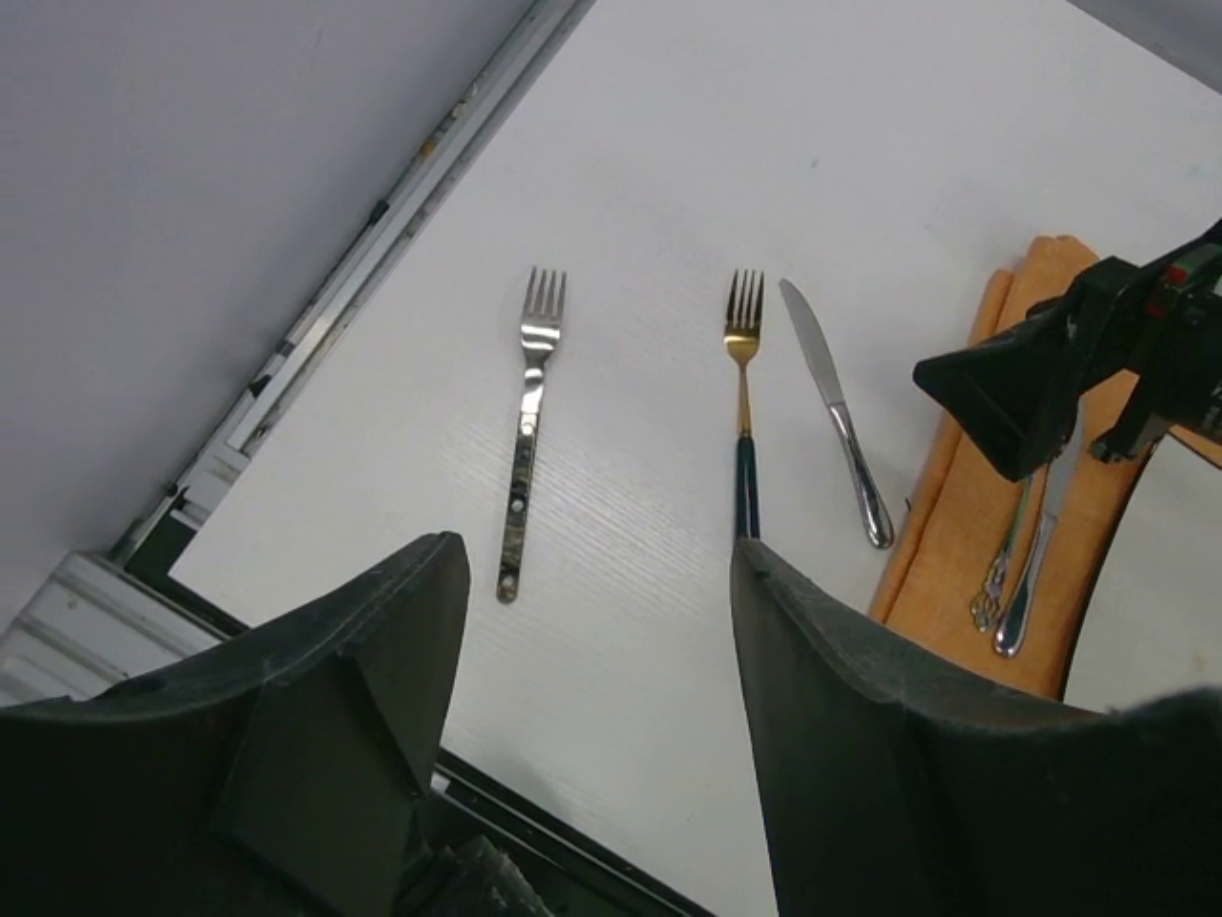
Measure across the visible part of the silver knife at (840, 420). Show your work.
True size ≈ 18.2 cm
Edge pixels: (793, 285), (885, 547)
Apparent size = sqrt((885 - 793)^2 + (547 - 285)^2) = 278 px
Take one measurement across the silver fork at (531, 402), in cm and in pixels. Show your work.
True size ≈ 21.2 cm
Edge pixels: (508, 603), (547, 271)
Apparent size = sqrt((547 - 508)^2 + (603 - 271)^2) = 334 px
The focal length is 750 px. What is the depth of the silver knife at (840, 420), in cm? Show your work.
Distance from the camera = focal length * true size / apparent size = 750 * 18.2 / 278 = 49.1 cm
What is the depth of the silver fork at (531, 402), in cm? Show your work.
Distance from the camera = focal length * true size / apparent size = 750 * 21.2 / 334 = 47.6 cm
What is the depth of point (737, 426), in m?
0.478
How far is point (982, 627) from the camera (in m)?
0.460
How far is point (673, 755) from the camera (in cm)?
43.6
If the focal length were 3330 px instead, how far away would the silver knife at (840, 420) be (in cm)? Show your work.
Distance from the camera = focal length * true size / apparent size = 3330 * 18.2 / 278 = 218.0 cm
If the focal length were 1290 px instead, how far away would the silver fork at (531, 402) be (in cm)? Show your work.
Distance from the camera = focal length * true size / apparent size = 1290 * 21.2 / 334 = 81.9 cm
